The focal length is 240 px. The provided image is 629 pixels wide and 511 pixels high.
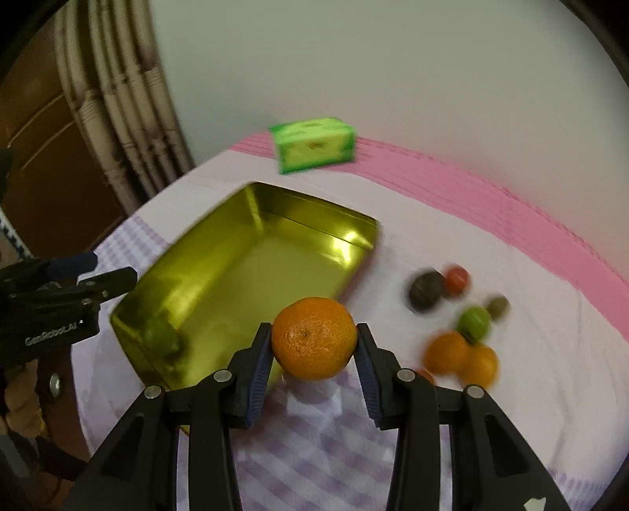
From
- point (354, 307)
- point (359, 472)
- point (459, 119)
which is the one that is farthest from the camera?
point (459, 119)

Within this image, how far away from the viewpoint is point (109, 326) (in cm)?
21.9

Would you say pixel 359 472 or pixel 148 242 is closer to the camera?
pixel 359 472

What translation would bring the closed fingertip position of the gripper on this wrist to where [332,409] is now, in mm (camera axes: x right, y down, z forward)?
(14, 72, 33)

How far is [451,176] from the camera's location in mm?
337

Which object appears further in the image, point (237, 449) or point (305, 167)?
point (305, 167)

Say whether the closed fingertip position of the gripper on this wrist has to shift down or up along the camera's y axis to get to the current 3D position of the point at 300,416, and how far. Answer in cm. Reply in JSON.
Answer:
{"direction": "down", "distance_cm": 7.8}

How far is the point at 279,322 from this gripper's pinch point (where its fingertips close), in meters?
0.03

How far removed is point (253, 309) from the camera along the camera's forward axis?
223 mm

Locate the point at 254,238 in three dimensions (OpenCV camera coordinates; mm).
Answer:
(-68, -34, 281)

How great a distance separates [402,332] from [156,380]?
0.723ft

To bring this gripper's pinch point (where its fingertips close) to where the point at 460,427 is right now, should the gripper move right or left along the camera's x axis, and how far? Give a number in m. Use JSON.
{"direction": "right", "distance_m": 0.046}

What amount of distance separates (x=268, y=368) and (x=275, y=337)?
14mm

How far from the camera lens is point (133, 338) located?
0.20m

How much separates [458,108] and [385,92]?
0.454 ft

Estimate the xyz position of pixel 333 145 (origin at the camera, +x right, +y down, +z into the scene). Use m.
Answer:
(0.033, -0.194, 0.352)

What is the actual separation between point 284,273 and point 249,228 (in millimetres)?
89

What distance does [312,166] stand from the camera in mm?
373

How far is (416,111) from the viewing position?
0.34 metres

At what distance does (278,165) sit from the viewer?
367 mm

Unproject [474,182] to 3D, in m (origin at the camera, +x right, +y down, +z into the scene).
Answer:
(0.273, -0.141, 0.325)

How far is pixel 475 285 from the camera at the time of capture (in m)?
0.21

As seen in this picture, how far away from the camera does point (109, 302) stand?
0.24 m

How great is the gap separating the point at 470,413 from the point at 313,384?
0.464 feet

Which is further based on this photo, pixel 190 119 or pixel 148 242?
pixel 190 119

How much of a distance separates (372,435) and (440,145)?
44.5 centimetres

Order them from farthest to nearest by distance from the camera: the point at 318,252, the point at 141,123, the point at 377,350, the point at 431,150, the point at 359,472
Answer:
the point at 141,123
the point at 431,150
the point at 318,252
the point at 359,472
the point at 377,350
